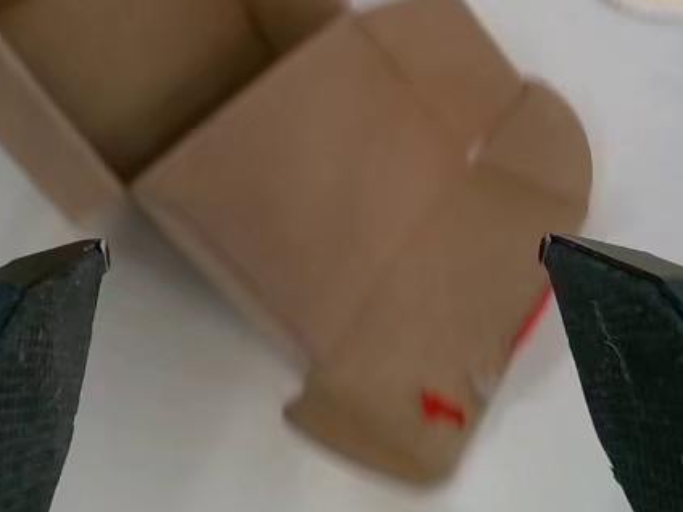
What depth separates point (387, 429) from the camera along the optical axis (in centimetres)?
21.2

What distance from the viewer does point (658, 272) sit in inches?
3.10

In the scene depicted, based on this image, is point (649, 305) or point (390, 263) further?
point (390, 263)

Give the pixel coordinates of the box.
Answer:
[126,44]

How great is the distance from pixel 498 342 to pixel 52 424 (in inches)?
7.17

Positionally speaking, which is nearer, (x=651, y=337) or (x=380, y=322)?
(x=651, y=337)

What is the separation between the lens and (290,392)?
0.769ft

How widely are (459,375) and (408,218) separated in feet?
0.231

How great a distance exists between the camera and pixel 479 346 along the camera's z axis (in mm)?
234

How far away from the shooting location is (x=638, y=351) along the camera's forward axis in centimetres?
8.0

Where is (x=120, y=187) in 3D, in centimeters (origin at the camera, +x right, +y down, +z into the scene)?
(-6.7, -2.1, 18.8)

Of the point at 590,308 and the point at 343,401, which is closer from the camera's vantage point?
the point at 590,308

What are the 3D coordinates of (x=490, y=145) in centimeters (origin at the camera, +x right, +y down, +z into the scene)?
(6.7, -5.0, 29.0)

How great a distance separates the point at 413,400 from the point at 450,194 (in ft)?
0.328

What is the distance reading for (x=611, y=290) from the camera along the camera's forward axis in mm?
86

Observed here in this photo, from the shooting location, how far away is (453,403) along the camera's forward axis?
22.0 cm

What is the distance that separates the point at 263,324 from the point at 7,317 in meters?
0.150

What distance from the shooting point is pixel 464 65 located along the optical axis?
27.0cm
